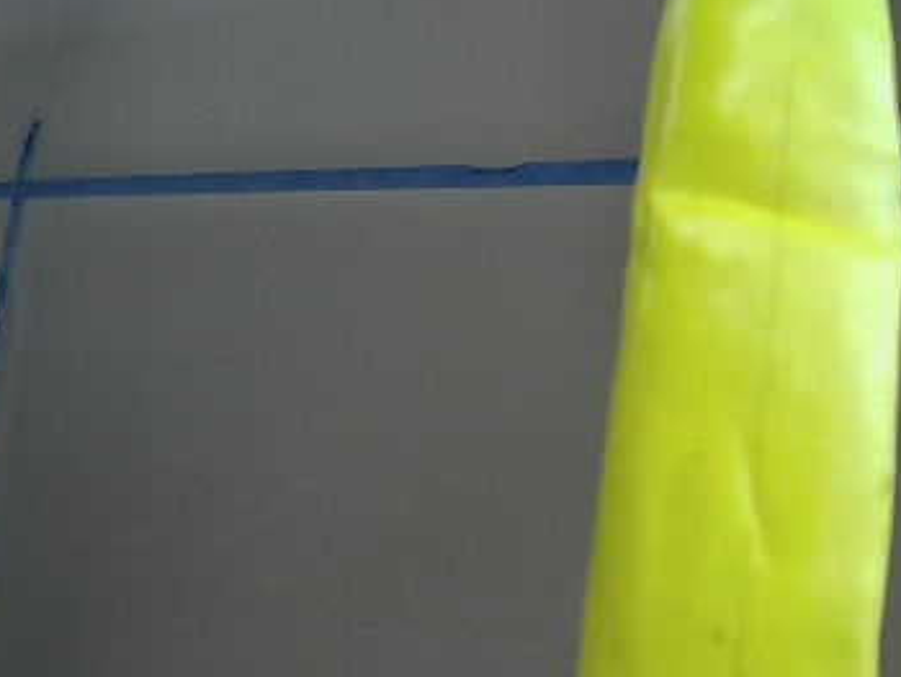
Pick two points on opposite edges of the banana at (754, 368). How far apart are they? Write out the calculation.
Real size ≈ 2.9 cm
Opposite edges: (622, 354), (896, 383)
Size in the image = √((896 - 622)² + (383 - 354)²) = 276 px
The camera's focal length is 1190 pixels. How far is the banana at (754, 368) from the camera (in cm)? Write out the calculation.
Depth = focal length × real size / size in the image = 1190 × 2.9 / 276 = 12.5 cm
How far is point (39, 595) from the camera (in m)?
0.559
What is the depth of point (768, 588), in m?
0.118
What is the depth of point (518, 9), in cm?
48.9
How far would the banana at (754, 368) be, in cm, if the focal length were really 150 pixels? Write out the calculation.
Depth = focal length × real size / size in the image = 150 × 2.9 / 276 = 1.6 cm
